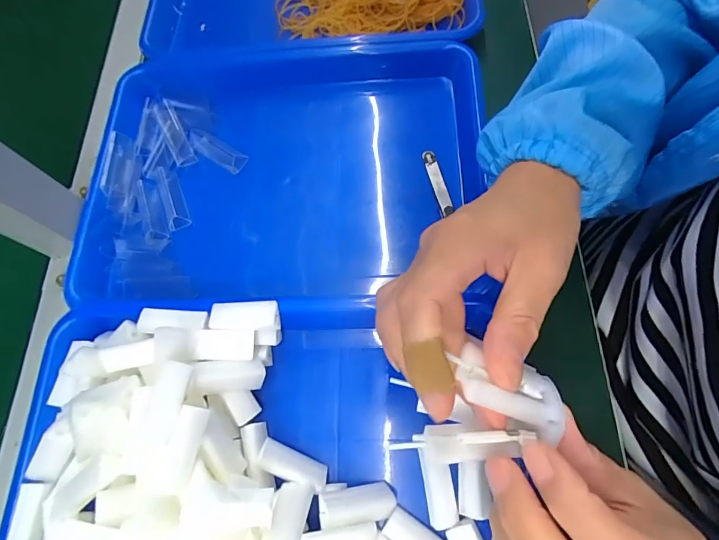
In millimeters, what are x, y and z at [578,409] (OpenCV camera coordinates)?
(154, 98, 287)

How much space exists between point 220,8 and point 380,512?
0.482 m

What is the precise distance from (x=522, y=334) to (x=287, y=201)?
235mm

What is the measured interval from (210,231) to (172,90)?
0.519ft

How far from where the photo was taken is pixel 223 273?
1.056 feet

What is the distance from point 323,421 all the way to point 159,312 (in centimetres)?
13.8

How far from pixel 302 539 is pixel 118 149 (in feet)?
1.106

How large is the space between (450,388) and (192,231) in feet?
0.875

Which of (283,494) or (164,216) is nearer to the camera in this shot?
(283,494)

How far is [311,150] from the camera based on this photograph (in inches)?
14.51

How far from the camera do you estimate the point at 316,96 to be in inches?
15.24

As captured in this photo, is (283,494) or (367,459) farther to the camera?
(367,459)

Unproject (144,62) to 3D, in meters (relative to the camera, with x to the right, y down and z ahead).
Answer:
(-0.204, -0.196, 0.387)

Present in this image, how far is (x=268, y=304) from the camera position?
279 millimetres

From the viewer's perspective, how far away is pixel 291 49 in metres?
0.377

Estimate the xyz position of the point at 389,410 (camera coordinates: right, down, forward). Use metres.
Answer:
(0.021, 0.098, 0.285)

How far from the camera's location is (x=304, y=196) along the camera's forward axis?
35.0 cm

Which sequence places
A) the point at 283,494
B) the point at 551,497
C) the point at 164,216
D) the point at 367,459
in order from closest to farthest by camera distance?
the point at 551,497 → the point at 283,494 → the point at 367,459 → the point at 164,216

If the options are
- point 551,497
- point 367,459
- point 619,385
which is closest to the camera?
point 551,497

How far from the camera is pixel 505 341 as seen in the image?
0.581 ft

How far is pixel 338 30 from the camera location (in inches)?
15.75

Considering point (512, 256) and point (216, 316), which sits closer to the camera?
point (512, 256)

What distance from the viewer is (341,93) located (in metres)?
0.387
